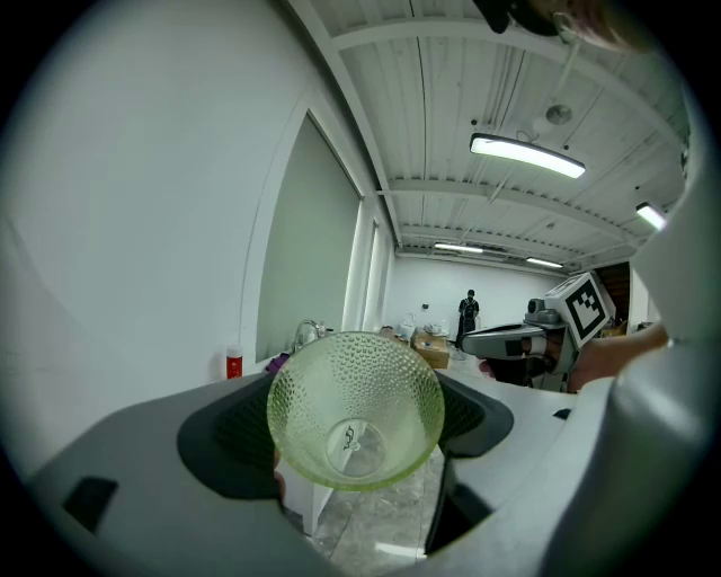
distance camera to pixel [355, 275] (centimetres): 222.9
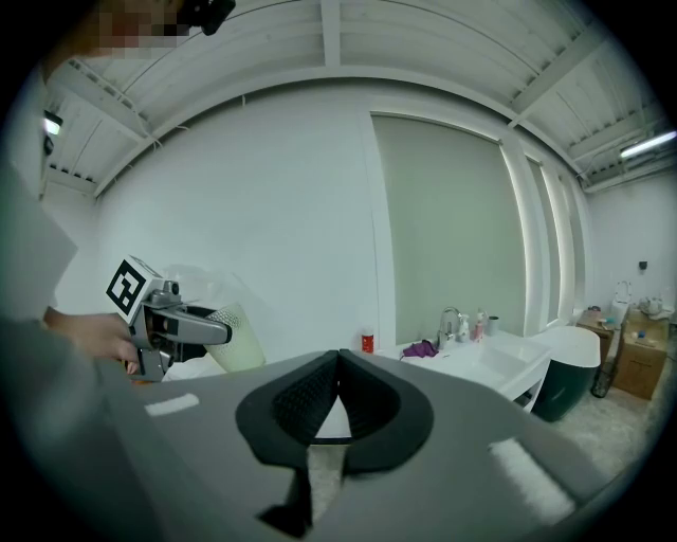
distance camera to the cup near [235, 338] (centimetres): 18.0
